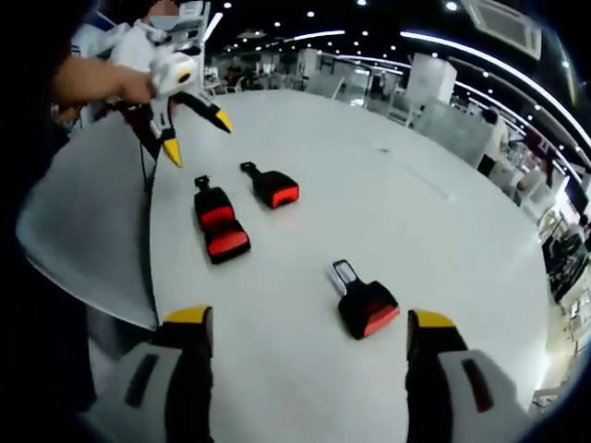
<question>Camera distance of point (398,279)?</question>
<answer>Approximately 22.0 cm.</answer>
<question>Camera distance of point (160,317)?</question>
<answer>Approximately 15.3 cm.</answer>
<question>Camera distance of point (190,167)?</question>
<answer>Approximately 36.9 cm.</answer>
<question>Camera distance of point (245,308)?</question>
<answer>Approximately 18.0 cm.</answer>
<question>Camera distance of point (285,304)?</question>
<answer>Approximately 18.9 cm.</answer>
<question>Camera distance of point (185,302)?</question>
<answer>Approximately 17.2 cm.</answer>
